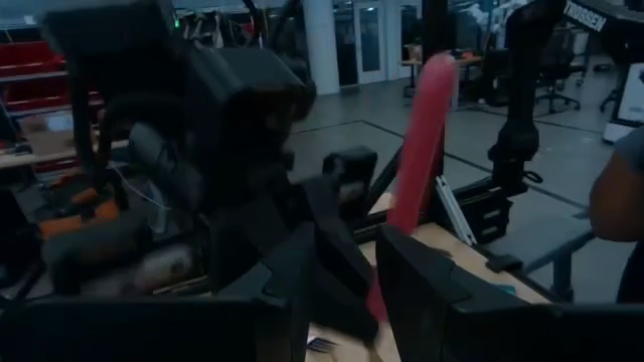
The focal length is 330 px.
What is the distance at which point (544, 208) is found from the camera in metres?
2.307

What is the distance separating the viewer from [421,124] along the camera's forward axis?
99mm

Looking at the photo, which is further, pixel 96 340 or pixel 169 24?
pixel 169 24

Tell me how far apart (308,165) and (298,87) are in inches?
130.34

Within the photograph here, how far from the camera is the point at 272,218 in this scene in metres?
0.157

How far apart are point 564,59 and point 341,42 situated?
338.5 centimetres

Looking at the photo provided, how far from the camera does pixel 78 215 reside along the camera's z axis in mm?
2065

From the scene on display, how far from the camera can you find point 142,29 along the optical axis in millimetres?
167

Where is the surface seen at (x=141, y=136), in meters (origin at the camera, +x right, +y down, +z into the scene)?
(-0.120, -0.031, 0.212)

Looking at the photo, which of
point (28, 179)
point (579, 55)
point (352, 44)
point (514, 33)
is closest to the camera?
point (514, 33)

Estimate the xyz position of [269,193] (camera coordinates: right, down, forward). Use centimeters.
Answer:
(-3.0, 0.5, 17.6)

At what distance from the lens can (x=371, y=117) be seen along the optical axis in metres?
4.991

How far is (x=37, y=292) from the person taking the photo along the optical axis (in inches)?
79.33

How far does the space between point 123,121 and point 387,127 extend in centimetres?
439.2

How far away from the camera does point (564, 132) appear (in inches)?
146.14

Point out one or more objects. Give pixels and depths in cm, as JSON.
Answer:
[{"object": "red handle", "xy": [418, 151], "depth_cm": 10.2}]

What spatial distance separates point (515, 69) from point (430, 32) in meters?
0.291

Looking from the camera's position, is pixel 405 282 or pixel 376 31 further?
pixel 376 31
